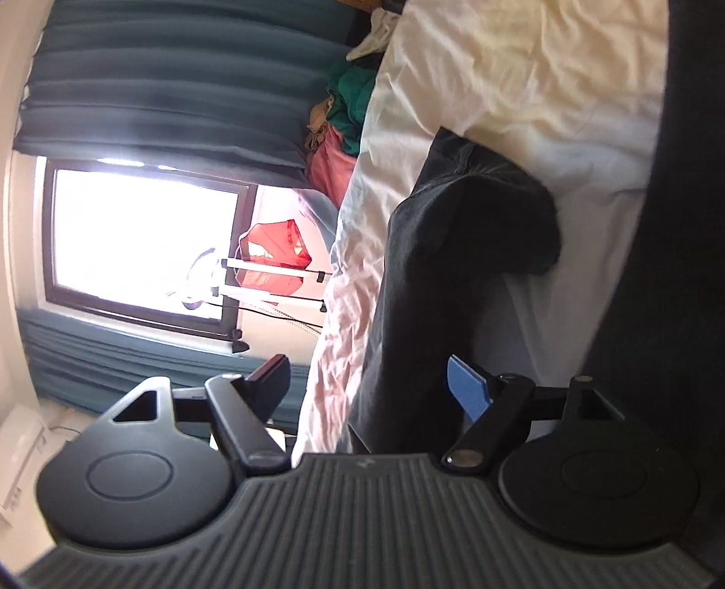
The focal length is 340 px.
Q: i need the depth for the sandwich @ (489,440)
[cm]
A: The camera can't see the sandwich from here.
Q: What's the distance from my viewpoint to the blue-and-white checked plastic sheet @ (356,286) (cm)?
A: I don't see the blue-and-white checked plastic sheet anywhere in the frame.
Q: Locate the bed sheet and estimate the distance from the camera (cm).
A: (522,79), 24.2 centimeters
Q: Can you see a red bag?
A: yes
